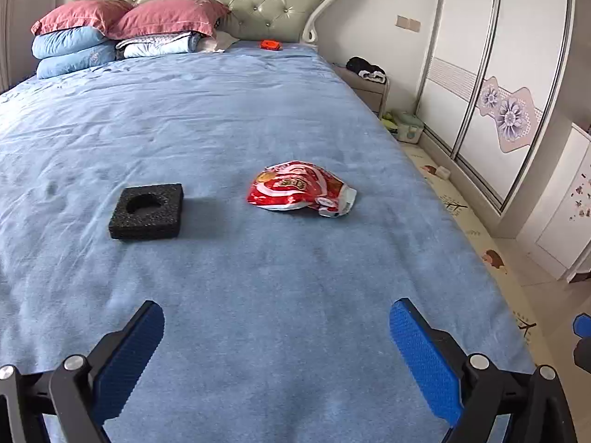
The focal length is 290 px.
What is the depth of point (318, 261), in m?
0.245
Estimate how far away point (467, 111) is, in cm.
135.6
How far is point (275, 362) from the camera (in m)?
0.170
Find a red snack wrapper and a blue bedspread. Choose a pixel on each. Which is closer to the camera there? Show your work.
Red snack wrapper: pixel (299, 188), depth: about 29.1 cm
Blue bedspread: pixel (229, 123), depth: about 47.0 cm
Compare the depths: 29.1 < 47.0
Closer to the camera: red snack wrapper
